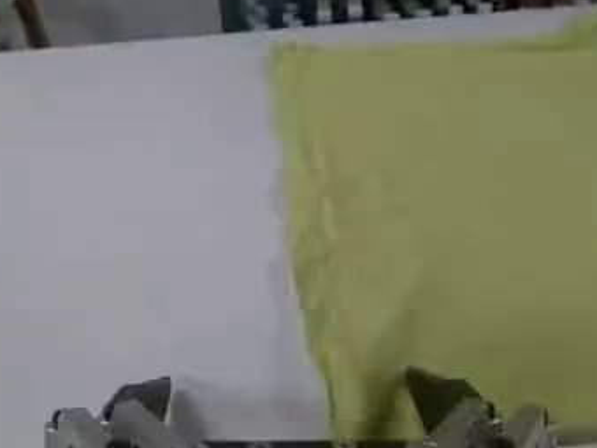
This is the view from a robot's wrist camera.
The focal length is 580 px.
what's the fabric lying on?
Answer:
a white tabletop or similar flat surface
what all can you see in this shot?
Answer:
a yellow-green cloth, a white surface, the gripper's two fingers, and some blurry stuff in the background.
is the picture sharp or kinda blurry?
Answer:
it's pretty blurry and low-res, with dull, dim lighting.
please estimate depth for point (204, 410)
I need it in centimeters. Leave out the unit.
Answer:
22.2
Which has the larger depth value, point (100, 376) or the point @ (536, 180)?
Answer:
point @ (536, 180)
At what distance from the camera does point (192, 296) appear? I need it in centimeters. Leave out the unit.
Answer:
27.7
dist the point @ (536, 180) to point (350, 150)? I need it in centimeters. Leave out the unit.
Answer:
11.4
